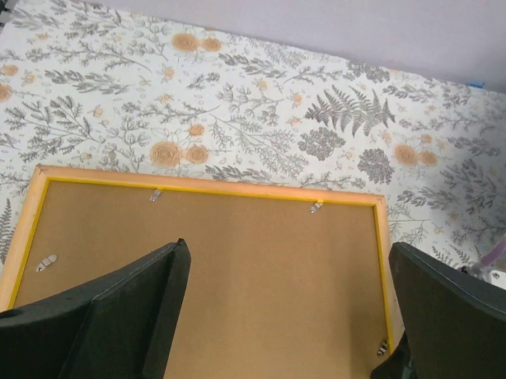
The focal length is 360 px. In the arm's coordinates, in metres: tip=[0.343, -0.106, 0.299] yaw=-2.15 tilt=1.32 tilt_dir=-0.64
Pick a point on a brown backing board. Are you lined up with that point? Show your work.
Brown backing board: pixel (281, 329)
Where the gripper would land, going straight down: (231, 321)
Offset right in the picture ~ 0.058 m
Offset up in the picture ~ -0.008 m
Picture right, in the arm's axes = (cos(yaw), sin(yaw)) = (cos(-2.15), sin(-2.15)) = (-0.547, -0.837)
Picture up, in the arm's axes = (-sin(yaw), cos(yaw)) = (0.837, -0.547)
Move = offset right * picture right + offset up * picture up = 0.058 * (-0.547, -0.837) + (-0.008) * (0.837, -0.547) = (-0.038, -0.044) m
Goal = tip + move = (0.343, -0.106) + (-0.038, -0.044) = (0.305, -0.150) m
Length of the move = sqrt((-0.038)**2 + (-0.044)**2) = 0.058 m
Lined up (within 0.02 m)? 0.058 >= 0.02, so no
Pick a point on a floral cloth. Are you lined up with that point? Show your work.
Floral cloth: pixel (119, 91)
Where the gripper would land, going straight down: (231, 321)
Offset right in the picture ~ -0.176 m
Offset up in the picture ~ 0.297 m
Picture right, in the arm's axes = (cos(yaw), sin(yaw)) = (cos(-2.15), sin(-2.15)) = (-0.547, -0.837)
Picture up, in the arm's axes = (-sin(yaw), cos(yaw)) = (0.837, -0.547)
Move = offset right * picture right + offset up * picture up = -0.176 * (-0.547, -0.837) + 0.297 * (0.837, -0.547) = (0.345, -0.015) m
Goal = tip + move = (0.343, -0.106) + (0.345, -0.015) = (0.688, -0.121) m
Length of the move = sqrt(0.345**2 + (-0.015)**2) = 0.345 m
Lined up (within 0.02 m)? 0.345 >= 0.02, so no
